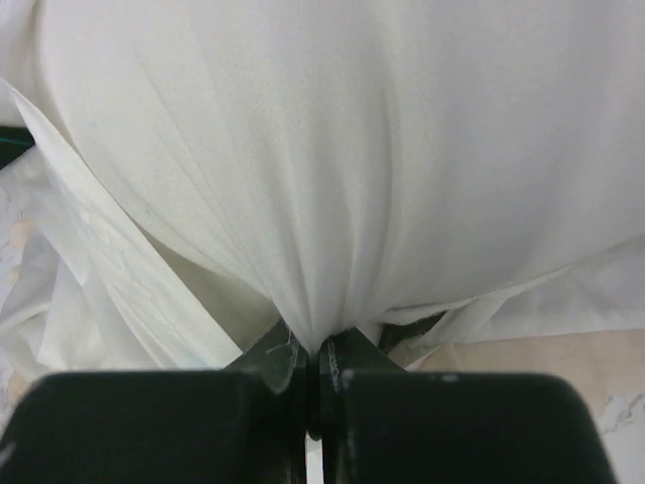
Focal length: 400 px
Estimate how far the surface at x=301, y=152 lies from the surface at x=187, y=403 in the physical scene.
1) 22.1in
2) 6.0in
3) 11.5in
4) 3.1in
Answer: 4
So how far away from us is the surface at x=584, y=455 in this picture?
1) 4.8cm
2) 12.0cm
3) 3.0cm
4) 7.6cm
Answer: 3
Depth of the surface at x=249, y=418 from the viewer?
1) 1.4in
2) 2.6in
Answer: 1
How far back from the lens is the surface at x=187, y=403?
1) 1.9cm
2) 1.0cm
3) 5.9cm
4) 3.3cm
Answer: 4
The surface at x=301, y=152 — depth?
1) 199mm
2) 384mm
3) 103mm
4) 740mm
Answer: 3
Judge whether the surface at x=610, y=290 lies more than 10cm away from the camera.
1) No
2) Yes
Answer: 2
